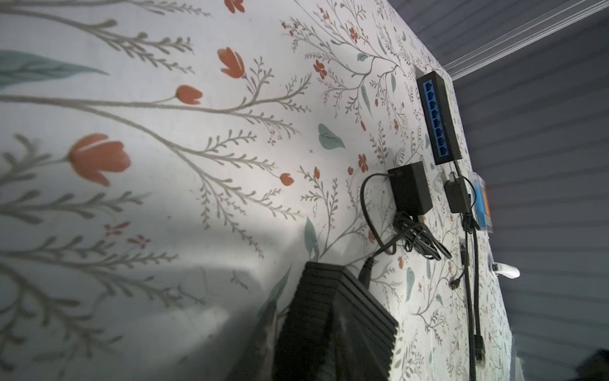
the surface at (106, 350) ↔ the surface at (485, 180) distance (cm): 82.1
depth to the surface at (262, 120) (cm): 12.2
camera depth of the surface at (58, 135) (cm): 6.6
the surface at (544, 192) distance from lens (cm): 54.8
